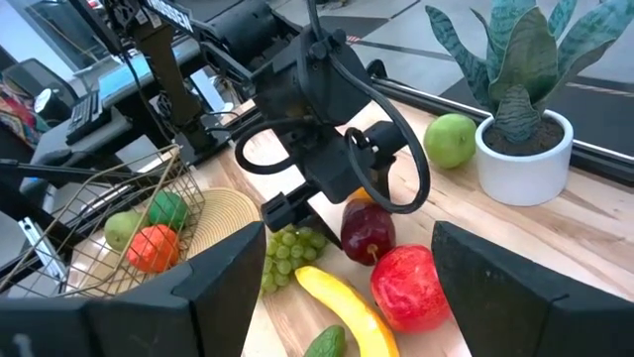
[request] For the red apple @ (408, 294) to reach the green apple @ (450, 134), which depth direction relative to the camera is needed: farther or closer?
[reply] farther
[request] Sideways direction to move the gripper away from the green apple @ (450, 134)?
[reply] left
[request] If the goal is to move the gripper away from the red apple @ (408, 294), is the correct sideways direction left or right?
[reply] left
[request] Which way across the photo must the green apple @ (450, 134) be dragged so that it reaches the yellow banana? Answer right or left.
[reply] left
